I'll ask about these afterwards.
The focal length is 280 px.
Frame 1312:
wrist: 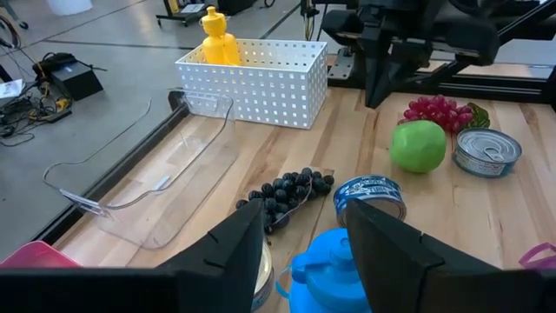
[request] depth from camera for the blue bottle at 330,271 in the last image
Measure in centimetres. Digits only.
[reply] 17.5
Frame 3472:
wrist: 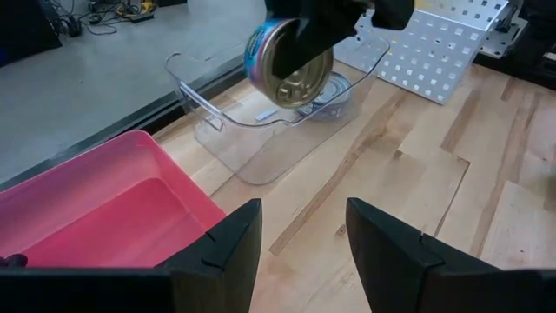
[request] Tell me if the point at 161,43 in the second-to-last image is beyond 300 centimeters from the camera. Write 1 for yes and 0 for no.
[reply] 1
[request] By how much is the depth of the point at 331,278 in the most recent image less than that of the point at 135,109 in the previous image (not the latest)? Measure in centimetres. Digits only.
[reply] 228.6
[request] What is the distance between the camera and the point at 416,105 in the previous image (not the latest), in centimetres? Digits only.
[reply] 50.9
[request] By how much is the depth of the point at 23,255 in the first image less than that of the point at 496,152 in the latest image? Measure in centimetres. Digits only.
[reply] 6.2
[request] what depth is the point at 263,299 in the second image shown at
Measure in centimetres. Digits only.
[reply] 25.5
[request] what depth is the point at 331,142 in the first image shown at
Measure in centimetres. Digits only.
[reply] 52.4
